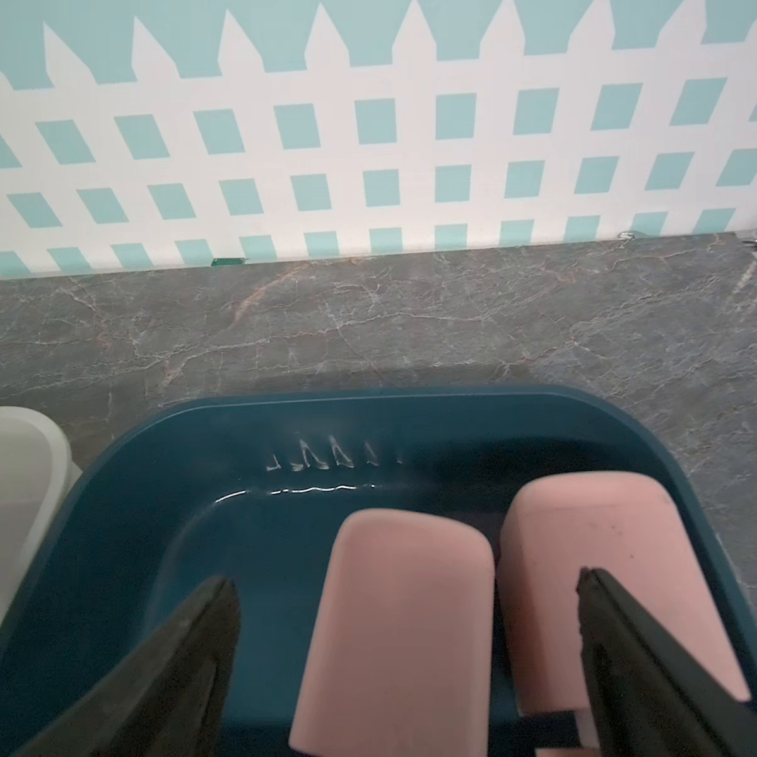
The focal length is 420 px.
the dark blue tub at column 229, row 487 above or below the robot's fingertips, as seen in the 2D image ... Above.
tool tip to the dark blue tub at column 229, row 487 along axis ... 0.117 metres.
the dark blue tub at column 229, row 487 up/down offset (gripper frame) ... Down 0.071 metres.
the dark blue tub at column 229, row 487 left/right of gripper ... Left.
